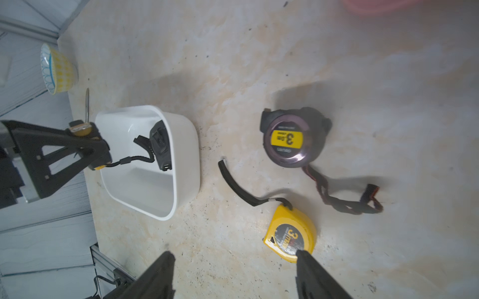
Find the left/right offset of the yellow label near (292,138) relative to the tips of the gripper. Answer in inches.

2 in right to line up with the yellow label near (292,138).

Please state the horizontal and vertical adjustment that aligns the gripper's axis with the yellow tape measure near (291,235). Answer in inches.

To line the gripper up with the yellow tape measure near (291,235) in its own frame, it should move 3 in right and 3 in down.

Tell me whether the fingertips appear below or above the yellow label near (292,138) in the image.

The fingertips appear below the yellow label near (292,138) in the image.

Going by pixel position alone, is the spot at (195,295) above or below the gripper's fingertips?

In the image, the spot at (195,295) is below the gripper's fingertips.

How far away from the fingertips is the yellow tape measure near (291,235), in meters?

About 0.13 m.

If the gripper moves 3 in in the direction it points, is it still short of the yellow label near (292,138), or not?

Yes.

